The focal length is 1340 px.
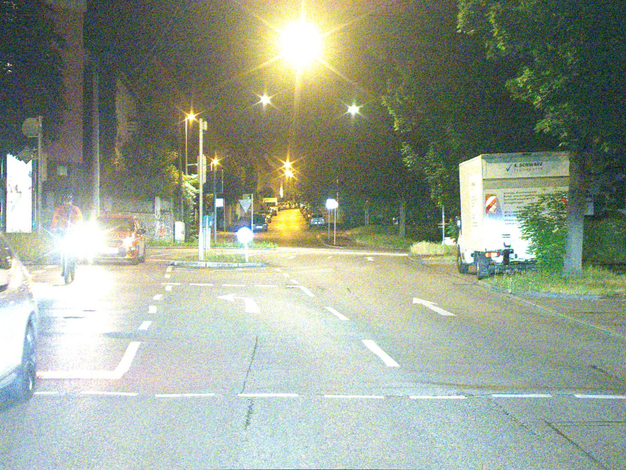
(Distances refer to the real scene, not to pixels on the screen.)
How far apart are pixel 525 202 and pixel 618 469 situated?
23.5 meters

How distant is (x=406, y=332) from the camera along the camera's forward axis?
709 inches

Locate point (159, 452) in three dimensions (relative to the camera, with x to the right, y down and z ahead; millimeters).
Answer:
(-1011, 1424, 8858)

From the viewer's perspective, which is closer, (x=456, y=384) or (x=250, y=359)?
(x=456, y=384)

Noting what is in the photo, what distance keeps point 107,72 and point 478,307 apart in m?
48.4

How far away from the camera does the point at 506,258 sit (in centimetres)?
3251

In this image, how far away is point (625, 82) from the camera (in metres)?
27.4

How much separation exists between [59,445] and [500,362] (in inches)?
265

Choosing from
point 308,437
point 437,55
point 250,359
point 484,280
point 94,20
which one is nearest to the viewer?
point 308,437

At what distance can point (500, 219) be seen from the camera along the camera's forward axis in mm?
31556

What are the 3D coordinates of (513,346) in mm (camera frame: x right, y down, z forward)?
(2450, 1357, 16435)

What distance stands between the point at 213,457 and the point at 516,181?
23.8 metres

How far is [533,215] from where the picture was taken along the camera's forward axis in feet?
96.9

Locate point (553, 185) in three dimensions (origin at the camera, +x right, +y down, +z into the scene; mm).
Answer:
(5647, -1159, 31533)

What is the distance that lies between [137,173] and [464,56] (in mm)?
34363

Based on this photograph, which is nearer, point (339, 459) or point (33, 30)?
point (339, 459)

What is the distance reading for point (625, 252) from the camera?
41303mm

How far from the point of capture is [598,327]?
1936 centimetres

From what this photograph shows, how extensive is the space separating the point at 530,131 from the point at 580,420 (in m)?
33.8

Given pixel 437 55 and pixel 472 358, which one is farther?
pixel 437 55

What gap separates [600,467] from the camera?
328 inches

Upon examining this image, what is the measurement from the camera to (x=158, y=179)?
73.8 meters

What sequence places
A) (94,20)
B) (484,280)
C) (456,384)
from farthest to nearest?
1. (94,20)
2. (484,280)
3. (456,384)
